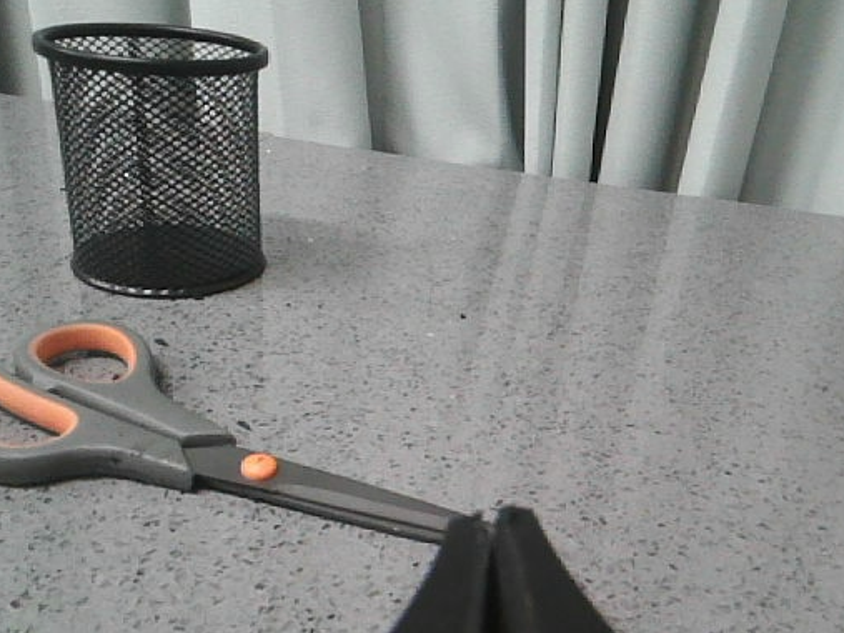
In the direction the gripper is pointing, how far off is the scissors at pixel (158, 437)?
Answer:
4.8 inches
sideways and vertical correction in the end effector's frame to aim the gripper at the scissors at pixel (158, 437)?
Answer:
left by 3.9 inches, down by 1.5 inches
